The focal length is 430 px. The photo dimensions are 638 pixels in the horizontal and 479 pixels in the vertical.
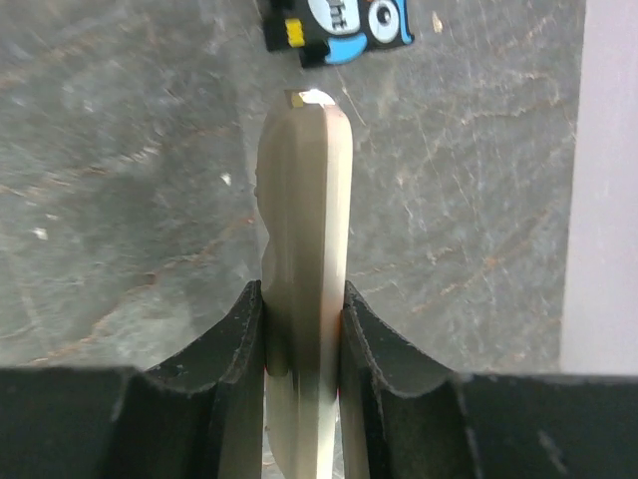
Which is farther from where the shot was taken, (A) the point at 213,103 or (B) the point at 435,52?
(B) the point at 435,52

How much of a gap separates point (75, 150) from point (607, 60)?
1.168 feet

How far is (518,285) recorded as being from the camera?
0.327 metres

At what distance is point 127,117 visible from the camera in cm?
15.8

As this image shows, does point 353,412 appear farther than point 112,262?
No

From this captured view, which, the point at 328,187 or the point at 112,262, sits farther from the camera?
the point at 112,262

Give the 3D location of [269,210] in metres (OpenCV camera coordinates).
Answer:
(-0.012, -0.007, 0.108)

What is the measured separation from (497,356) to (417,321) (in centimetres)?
10.3

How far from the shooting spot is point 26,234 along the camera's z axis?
148 mm

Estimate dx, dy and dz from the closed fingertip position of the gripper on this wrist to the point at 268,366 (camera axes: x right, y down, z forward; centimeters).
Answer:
(-1.0, 2.0, -2.4)

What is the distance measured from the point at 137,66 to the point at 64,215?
6.1 cm

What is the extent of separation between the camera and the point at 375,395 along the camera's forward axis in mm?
66

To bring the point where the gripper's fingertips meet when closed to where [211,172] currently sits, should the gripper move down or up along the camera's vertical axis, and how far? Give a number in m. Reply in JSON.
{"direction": "up", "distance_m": 0.046}

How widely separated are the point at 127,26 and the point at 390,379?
0.501 feet

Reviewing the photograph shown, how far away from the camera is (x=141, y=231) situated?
0.169 m

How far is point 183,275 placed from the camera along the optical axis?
183 millimetres

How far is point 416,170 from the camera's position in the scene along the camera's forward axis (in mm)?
244

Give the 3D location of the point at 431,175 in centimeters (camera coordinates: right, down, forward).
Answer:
(6.5, -3.7, 25.2)

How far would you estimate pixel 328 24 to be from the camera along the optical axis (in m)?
0.175

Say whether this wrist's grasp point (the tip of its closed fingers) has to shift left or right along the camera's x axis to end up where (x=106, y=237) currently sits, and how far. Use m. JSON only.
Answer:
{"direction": "left", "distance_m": 0.076}

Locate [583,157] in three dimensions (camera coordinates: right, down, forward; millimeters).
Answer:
(208, -65, 341)

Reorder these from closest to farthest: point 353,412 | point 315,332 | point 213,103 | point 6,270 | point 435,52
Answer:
point 353,412 < point 315,332 < point 6,270 < point 213,103 < point 435,52

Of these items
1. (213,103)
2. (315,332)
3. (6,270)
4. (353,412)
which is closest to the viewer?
(353,412)

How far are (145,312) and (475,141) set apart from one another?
211 mm

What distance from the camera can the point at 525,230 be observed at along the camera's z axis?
31.6 centimetres

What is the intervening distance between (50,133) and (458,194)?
216mm

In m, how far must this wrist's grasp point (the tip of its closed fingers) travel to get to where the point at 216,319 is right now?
0.064
